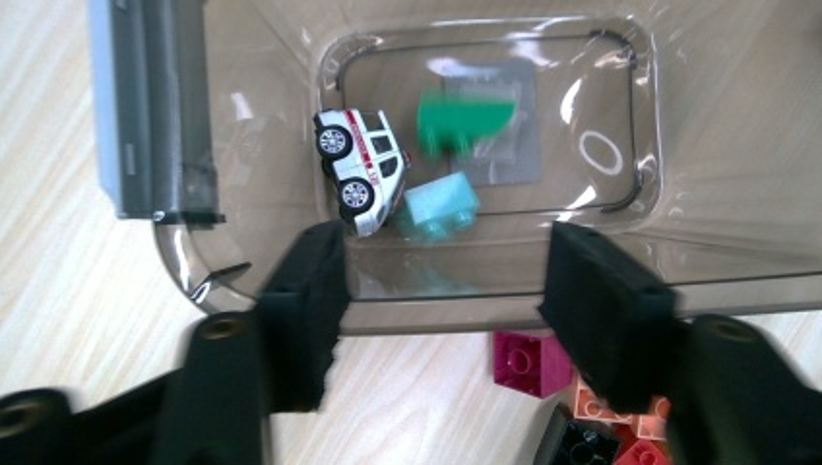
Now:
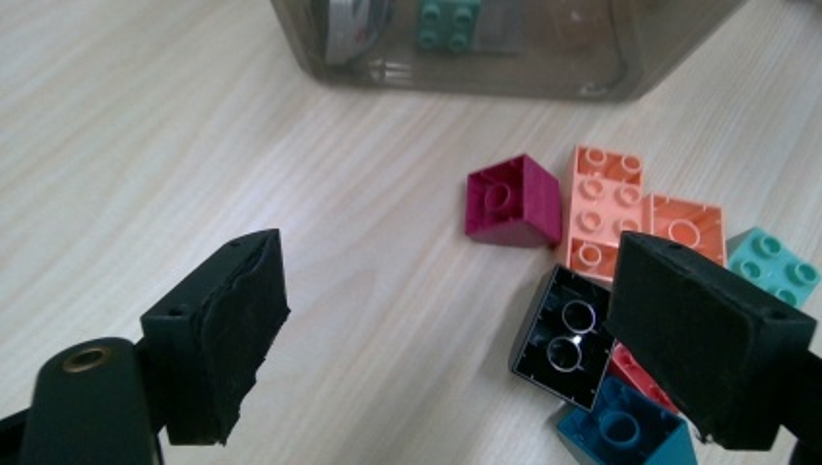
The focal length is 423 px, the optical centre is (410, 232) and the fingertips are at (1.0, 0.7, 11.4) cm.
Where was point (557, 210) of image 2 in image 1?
[568, 370]
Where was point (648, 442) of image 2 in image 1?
out of view
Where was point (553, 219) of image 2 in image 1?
[565, 376]
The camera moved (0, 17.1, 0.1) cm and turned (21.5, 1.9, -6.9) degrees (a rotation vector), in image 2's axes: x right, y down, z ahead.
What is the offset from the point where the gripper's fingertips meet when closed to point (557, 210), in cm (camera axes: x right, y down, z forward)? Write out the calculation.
Match in image 1: (568, 370)
Lens distortion: small
Corrected for the turn = (568, 370) rotated by (-21.5, -1.9, 6.9) degrees = (555, 602)
Shift in y = 602 - 210 = 392 px
Pixels from centre = 602 - 232 = 370 px
Depth = (focal length * move down - pixels from centre * move ahead) / shift = (423 * 17.1 - 370 * 0.1) / 392 = (7233.3 - 37) / 392 = 7196.3 / 392 = 18.4 cm
Right of the camera = (x - centre x) * depth / focal length = (557 - 410) * 18.4 / 423 = 6.4 cm
Down from the camera = (y - centre y) * depth / focal length = (210 - 232) * 18.4 / 423 = -1.0 cm
Offset = (right, down, depth) - fingertips = (6.4, -1.0, 18.4) - (1.0, 0.7, 11.4) = (5.4, -1.7, 7.0) cm
Between the fingers? no
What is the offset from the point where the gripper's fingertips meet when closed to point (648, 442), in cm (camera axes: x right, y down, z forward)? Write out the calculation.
Match in image 1: out of view, so can't triangulate
Estimated depth: about 14.8 cm
Right of the camera = (x - centre x) * depth / focal length = (648 - 410) * 14.8 / 423 = 8.3 cm
Down from the camera = (y - centre y) * depth / focal length = (442 - 232) * 14.8 / 423 = 7.3 cm
Offset = (right, down, depth) - fingertips = (8.3, 7.3, 14.8) - (1.0, 0.7, 11.4) = (7.3, 6.6, 3.4) cm
Between the fingers? no
